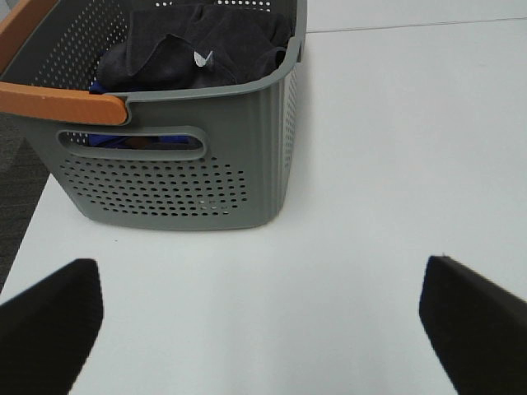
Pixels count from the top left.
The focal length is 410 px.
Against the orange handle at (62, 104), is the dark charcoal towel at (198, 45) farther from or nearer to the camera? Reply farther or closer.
farther
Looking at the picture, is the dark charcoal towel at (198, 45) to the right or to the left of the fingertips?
left
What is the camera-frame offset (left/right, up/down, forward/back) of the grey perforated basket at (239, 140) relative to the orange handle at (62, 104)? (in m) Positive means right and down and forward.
+0.125, +0.023, +0.030
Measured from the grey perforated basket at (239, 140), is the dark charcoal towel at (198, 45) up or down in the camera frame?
up
